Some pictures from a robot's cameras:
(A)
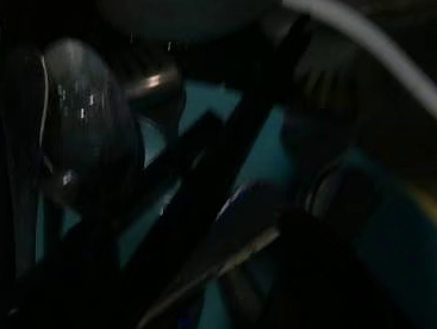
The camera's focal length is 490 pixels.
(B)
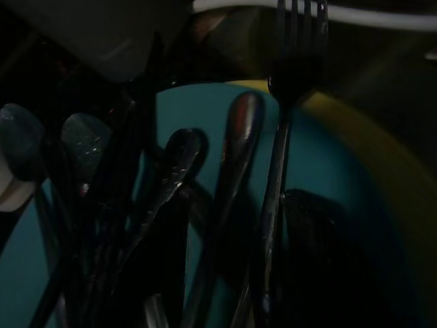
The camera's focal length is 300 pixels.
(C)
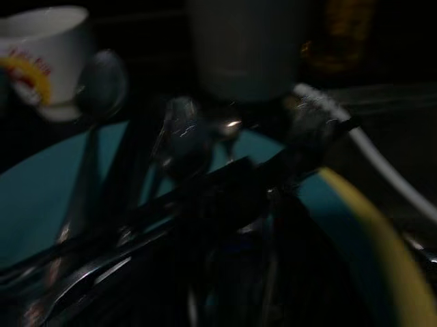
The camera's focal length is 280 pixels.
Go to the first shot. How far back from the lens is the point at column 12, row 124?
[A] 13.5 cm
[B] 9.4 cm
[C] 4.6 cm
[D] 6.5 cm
A
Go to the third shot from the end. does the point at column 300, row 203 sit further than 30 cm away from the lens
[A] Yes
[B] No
B
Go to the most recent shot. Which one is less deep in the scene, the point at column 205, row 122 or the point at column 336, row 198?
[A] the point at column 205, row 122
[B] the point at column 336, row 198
B
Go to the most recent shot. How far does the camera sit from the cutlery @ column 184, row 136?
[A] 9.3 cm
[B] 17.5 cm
B
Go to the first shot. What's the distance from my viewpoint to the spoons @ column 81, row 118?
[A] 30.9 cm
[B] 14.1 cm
B
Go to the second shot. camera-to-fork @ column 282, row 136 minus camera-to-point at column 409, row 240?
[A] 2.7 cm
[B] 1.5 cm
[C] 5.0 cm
A
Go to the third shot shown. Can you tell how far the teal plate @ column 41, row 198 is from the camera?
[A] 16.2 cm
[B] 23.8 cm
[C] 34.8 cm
A
